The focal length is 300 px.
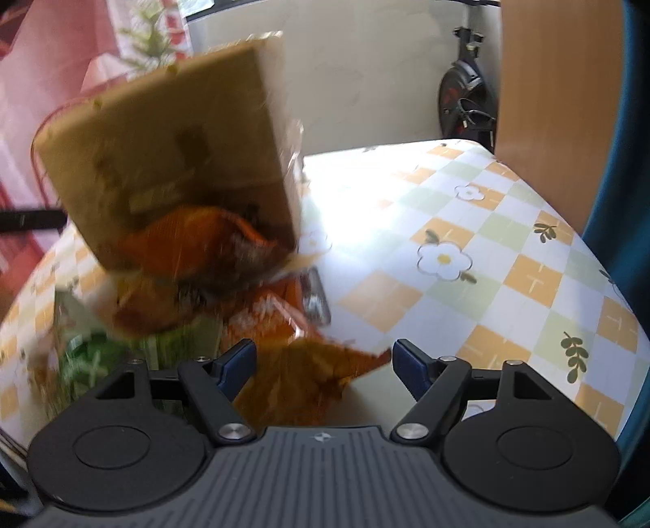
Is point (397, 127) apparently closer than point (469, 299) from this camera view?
No

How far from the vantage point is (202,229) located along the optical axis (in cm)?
23.6

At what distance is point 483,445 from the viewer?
0.047 m

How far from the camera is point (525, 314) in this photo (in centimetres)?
23.1

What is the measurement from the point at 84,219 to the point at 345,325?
34.5cm

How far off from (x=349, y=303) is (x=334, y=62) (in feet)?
5.359

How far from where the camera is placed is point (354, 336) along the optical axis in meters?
0.248

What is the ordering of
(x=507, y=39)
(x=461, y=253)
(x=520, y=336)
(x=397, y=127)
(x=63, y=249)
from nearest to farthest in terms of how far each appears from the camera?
(x=520, y=336) < (x=461, y=253) < (x=507, y=39) < (x=63, y=249) < (x=397, y=127)

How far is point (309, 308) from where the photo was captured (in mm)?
276

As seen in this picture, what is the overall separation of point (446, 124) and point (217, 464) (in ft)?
5.581

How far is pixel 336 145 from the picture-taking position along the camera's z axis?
175.8 centimetres

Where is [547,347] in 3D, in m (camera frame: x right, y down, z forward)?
(0.195, 0.068, 0.202)

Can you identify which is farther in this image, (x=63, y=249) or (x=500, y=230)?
(x=63, y=249)

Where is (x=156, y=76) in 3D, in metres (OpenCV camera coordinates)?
(-0.142, -0.164, 0.192)

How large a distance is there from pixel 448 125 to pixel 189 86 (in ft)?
4.986

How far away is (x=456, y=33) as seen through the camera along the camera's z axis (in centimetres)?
97.8

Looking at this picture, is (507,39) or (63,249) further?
(63,249)

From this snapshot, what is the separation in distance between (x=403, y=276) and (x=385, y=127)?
5.464ft

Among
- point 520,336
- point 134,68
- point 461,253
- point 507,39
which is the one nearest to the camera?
point 520,336

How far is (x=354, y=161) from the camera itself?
0.491 metres

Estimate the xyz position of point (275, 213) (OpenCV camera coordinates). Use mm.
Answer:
(-48, -57, 307)

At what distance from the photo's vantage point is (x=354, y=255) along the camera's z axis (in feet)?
1.052

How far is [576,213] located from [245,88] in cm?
42.5
